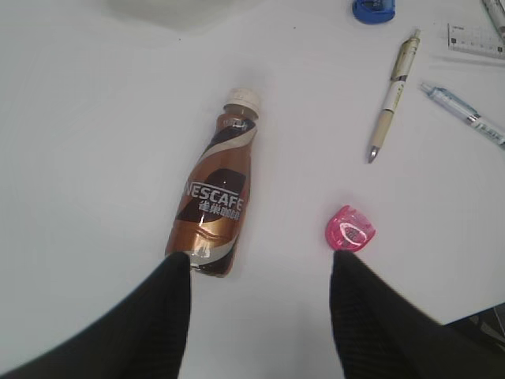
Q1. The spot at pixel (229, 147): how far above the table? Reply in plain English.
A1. The spot at pixel (229, 147) is 0.047 meters above the table.

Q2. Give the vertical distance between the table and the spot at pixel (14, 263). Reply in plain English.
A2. Relative to the table, the height of the spot at pixel (14, 263) is 0.000 meters.

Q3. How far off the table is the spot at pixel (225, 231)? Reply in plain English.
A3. Relative to the table, the height of the spot at pixel (225, 231) is 0.053 meters.

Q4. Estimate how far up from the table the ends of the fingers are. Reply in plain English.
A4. The tool tip's height over the table is 0.240 meters.

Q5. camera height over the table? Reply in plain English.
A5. The camera is 0.364 meters above the table.

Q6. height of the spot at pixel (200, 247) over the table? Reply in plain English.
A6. The spot at pixel (200, 247) is 0.058 meters above the table.

